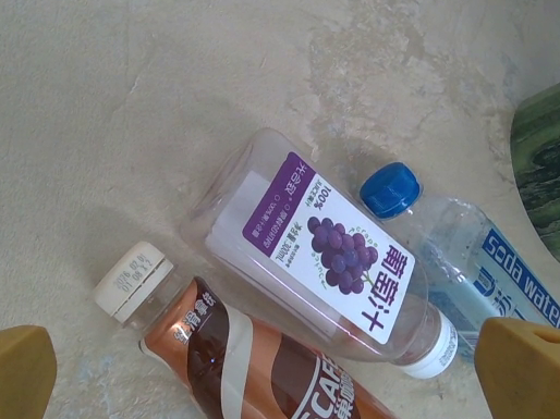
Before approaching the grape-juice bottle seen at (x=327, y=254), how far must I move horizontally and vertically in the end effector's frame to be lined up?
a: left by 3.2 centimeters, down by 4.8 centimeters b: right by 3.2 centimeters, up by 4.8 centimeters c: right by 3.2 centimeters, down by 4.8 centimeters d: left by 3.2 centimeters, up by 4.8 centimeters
c
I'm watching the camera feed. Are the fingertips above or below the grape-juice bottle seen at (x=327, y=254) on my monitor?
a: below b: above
a
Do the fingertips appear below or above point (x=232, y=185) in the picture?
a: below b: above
a
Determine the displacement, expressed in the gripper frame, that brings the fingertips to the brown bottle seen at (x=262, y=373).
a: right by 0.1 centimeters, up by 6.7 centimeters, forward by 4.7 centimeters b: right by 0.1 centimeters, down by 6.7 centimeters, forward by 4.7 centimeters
b
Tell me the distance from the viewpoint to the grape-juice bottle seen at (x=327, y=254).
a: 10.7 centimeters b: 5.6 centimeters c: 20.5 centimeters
c
